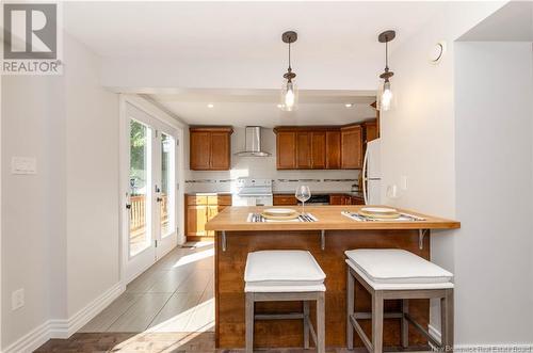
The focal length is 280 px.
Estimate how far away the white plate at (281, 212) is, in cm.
187.3
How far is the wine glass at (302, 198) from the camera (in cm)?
199.4
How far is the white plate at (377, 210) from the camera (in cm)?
187.6
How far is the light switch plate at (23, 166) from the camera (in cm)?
189.9
